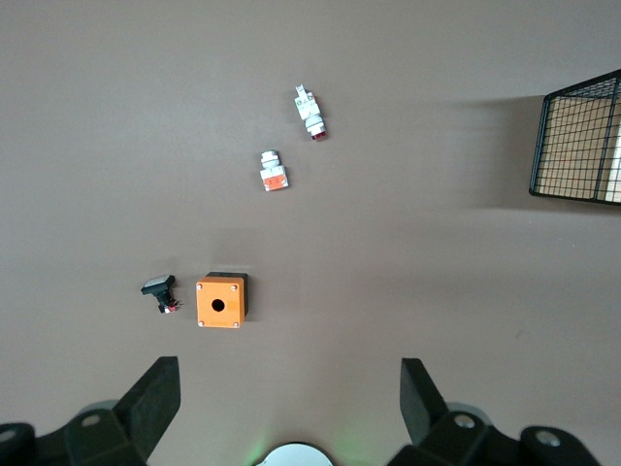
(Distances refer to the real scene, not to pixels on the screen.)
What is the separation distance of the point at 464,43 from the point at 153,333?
2.376 ft

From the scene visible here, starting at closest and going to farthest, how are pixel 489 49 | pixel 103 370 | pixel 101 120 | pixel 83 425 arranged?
pixel 83 425
pixel 489 49
pixel 101 120
pixel 103 370

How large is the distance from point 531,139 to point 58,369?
94.3 cm

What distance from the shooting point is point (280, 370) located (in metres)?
0.694

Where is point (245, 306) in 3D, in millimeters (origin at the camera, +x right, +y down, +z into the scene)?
(-121, 124, 674)

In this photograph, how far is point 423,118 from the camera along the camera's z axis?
60.2cm

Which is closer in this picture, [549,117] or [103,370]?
[549,117]

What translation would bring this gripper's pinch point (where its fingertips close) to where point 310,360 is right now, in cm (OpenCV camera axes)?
(0.6, 16.3, 52.3)

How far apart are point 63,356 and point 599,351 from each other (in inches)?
38.65

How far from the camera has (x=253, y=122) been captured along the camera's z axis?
0.617 meters

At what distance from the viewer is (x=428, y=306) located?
2.156ft

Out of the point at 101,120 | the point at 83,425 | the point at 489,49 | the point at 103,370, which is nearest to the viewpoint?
the point at 83,425

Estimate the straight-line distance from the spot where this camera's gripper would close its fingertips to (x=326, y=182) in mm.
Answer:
490

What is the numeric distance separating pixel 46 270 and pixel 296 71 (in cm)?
57.1

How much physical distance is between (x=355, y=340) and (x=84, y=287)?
50.4 centimetres

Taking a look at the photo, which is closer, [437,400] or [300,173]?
[437,400]

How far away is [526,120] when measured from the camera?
594 mm

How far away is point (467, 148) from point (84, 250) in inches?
26.96

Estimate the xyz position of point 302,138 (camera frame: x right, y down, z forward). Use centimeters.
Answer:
(-1.9, -16.2, 61.7)

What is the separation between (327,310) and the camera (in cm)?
66.8

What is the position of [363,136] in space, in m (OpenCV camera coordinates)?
(0.081, -0.164, 0.612)

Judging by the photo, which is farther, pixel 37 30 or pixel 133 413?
pixel 37 30

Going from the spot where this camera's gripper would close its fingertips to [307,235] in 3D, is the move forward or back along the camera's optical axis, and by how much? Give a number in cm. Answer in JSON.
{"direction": "forward", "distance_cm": 48.2}

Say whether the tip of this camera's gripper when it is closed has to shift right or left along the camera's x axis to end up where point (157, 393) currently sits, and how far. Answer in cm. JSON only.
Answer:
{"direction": "left", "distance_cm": 4.4}

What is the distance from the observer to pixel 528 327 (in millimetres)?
654

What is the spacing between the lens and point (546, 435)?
9.6 centimetres

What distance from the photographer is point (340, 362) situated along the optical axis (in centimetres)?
68.5
